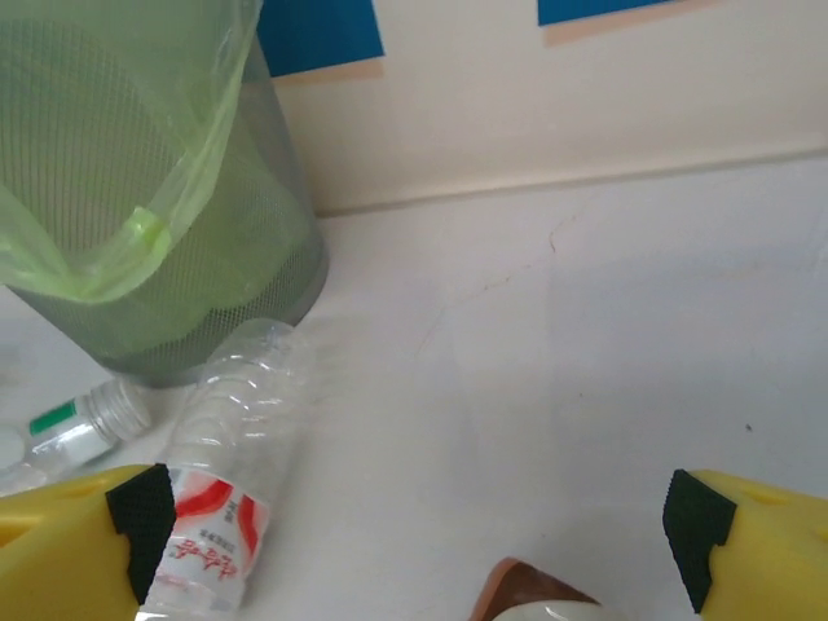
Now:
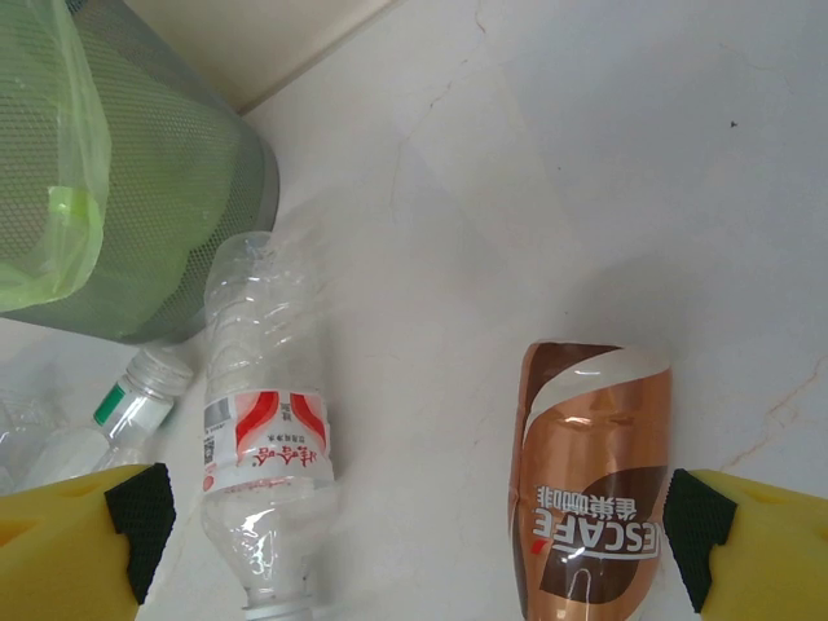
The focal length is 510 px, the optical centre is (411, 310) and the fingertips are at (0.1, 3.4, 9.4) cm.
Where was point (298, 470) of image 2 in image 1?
[211, 581]
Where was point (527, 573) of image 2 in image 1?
out of view
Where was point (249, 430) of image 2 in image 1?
[186, 514]
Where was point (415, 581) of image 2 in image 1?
out of view
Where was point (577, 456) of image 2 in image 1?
out of view
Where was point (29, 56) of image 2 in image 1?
[189, 105]
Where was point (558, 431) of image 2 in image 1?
out of view
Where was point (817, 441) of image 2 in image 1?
out of view
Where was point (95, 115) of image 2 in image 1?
[210, 170]
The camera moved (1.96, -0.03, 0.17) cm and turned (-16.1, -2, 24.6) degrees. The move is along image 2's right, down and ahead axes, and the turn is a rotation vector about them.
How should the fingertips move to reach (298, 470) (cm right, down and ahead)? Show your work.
In image 1: (211, 581)
Lens distortion: small
Without the rotation = (211, 581) rotated by (16.1, 2, -24.6) degrees = (339, 465)
Shift in x = 339 - 298 = 41 px
Pixels from centre = 339 - 411 = -72 px
Depth = (focal length × move right - pixels from centre × move ahead) / shift = (510 × 1.96 - (-72) × 0.17) / 41 = (999.6 - (-12.24)) / 41 = 1011.84 / 41 = 24.7 cm
Right of the camera = (x - centre x) × depth / focal length = (298 - 411) × 24.7 / 510 = -5.5 cm
Down from the camera = (y - centre y) × depth / focal length = (470 - 310) × 24.7 / 510 = 7.7 cm
From the fingertips = (right, down, depth) - fingertips = (-5.5, 7.7, 24.7) - (0.1, 3.4, 9.4) = (-5.6, 4.3, 15.3) cm
Between the fingers? no
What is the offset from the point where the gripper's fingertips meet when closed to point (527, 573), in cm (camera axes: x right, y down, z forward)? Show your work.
In image 1: out of view, so can't triangulate
Depth by eye ≈ 18.8 cm
Right of the camera = (x - centre x) × depth / focal length = (527 - 411) × 18.8 / 510 = 4.3 cm
Down from the camera = (y - centre y) × depth / focal length = (573 - 310) × 18.8 / 510 = 9.7 cm
From the fingertips = (right, down, depth) - fingertips = (4.3, 9.7, 18.8) - (0.1, 3.4, 9.4) = (4.2, 6.3, 9.4) cm
Between the fingers? no
